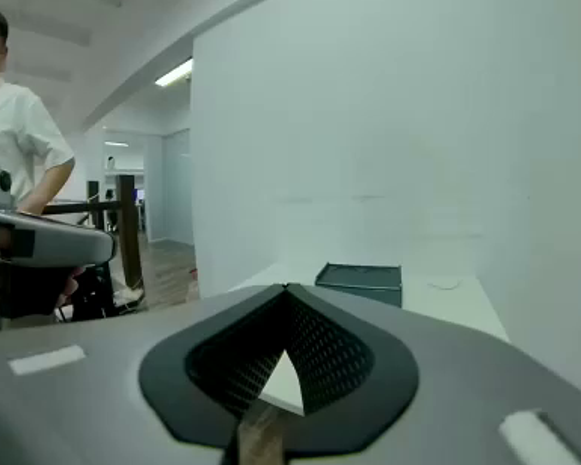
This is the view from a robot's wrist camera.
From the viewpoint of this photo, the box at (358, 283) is 0.64 meters away.
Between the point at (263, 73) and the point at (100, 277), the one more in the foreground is the point at (263, 73).
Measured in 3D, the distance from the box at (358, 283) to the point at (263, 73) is 0.95 meters.
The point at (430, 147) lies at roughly 0.65 meters from the camera.
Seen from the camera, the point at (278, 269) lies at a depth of 0.97 meters.
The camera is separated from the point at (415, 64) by 0.59 meters.
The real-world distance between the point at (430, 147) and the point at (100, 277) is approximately 2.25 meters.
